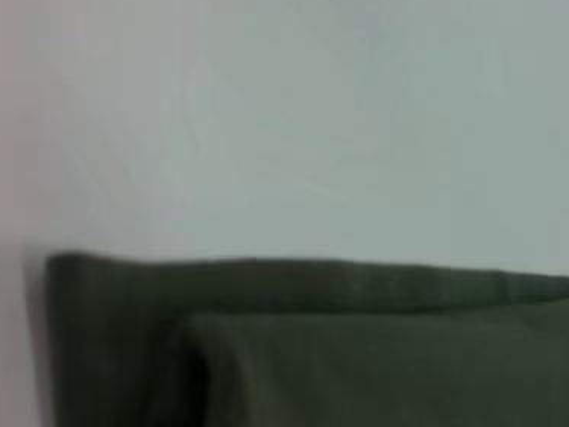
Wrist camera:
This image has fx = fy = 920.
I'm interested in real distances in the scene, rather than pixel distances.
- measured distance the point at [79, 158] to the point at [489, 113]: 0.292 m
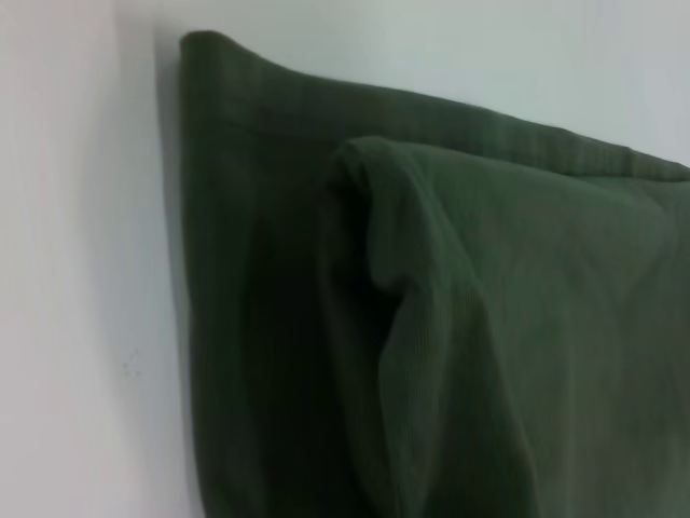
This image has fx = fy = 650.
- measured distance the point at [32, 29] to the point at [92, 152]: 0.027 m
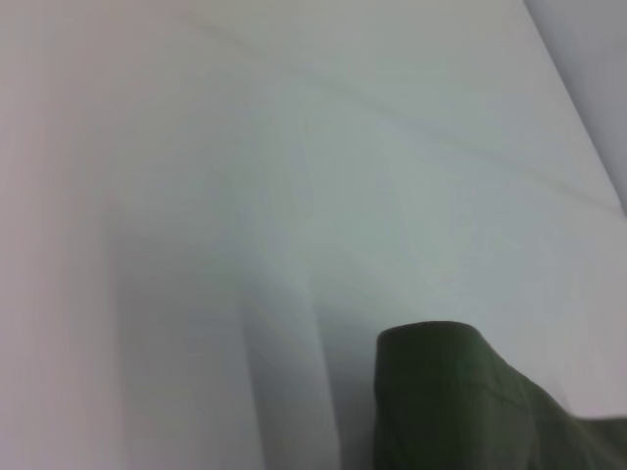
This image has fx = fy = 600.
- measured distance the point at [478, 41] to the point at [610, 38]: 0.246 m
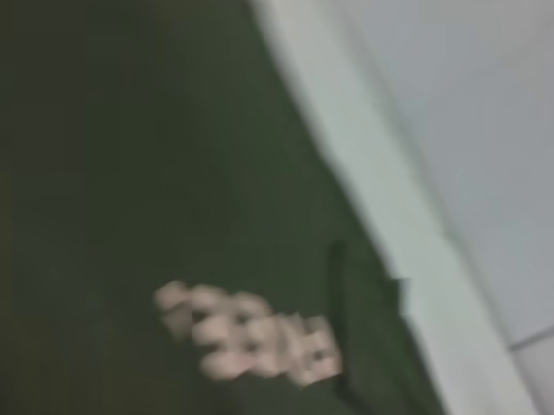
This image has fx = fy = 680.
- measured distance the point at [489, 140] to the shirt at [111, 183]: 0.737 m
